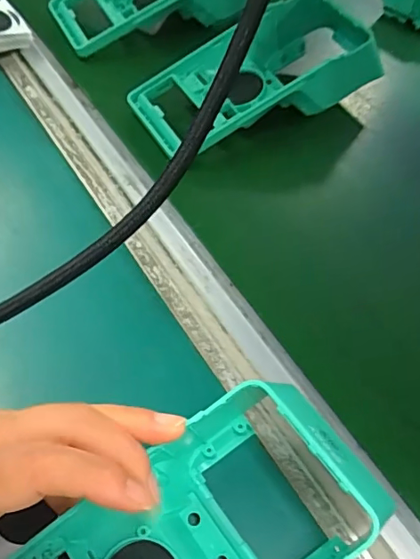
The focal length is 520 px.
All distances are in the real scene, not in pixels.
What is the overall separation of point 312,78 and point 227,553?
1.053ft

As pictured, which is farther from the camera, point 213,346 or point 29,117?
point 29,117

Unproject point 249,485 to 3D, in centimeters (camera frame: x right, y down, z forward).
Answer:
(1.9, 10.2, 24.5)

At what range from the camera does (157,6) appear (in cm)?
46.4

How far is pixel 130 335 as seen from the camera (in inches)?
11.75

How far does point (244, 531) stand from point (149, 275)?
0.534 feet

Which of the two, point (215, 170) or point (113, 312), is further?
point (215, 170)

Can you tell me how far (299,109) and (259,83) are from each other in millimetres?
36

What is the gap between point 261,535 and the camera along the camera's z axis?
228mm

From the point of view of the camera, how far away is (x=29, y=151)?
390 millimetres

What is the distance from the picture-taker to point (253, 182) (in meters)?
0.386

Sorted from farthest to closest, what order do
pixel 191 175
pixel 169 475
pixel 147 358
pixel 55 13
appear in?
pixel 55 13
pixel 191 175
pixel 147 358
pixel 169 475

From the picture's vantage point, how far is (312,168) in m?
0.404

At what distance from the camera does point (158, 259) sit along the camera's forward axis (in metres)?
0.332

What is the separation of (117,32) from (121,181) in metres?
0.164

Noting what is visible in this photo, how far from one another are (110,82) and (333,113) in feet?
0.585

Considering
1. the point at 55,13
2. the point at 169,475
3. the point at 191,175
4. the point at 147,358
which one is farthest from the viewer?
the point at 55,13

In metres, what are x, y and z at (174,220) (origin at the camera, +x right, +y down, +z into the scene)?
(-0.025, -0.038, 0.359)

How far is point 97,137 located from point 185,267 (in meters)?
0.141

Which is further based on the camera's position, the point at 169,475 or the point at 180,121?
the point at 180,121

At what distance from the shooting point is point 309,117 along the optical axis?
17.02 inches

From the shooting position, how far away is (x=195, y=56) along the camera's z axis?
1.411 feet

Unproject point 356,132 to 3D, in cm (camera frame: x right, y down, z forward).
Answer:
(11.4, -11.3, 44.0)
